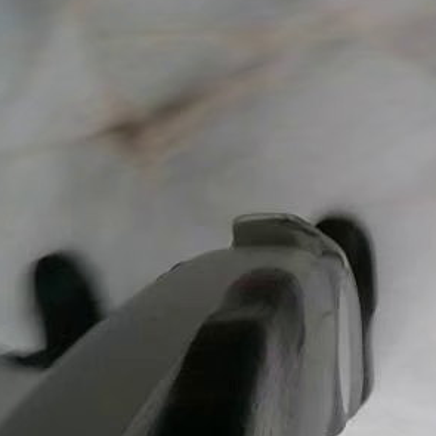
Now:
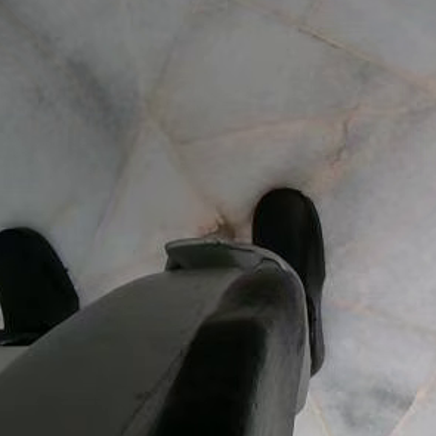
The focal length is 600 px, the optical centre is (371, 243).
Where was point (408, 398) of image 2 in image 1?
hidden
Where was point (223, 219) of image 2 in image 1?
[126, 118]
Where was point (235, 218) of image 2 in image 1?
[137, 118]
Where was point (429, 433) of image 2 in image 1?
hidden
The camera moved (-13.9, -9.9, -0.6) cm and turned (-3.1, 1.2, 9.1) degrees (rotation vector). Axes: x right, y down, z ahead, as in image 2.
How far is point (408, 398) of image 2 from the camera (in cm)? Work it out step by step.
Match in image 1: hidden, so can't triangulate
Estimated depth ≈ 66.1 cm
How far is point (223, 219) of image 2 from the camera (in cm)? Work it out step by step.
Match in image 1: (126, 118)
Lens distortion: small
Corrected for the turn = (126, 118) rotated by (3.1, -1.2, -9.1) degrees = (89, 125)
Parallax in x = 89 − 223 = -134 px
Pixels from centre = 89 − 371 = -282 px
Depth = (focal length × move right − pixels from centre × move ahead) ÷ parallax = (600 × (-13.9) − (-282) × (-0.6)) ÷ (-134) = (-8340 − 169.2) ÷ (-134) = -8509.2 ÷ (-134) = 63.5 cm
